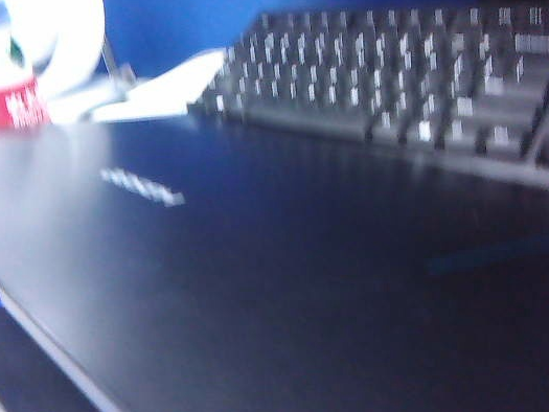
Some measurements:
From the end effector fingertips to the separate black keyboard at (444,82) it is 30.5 centimetres.
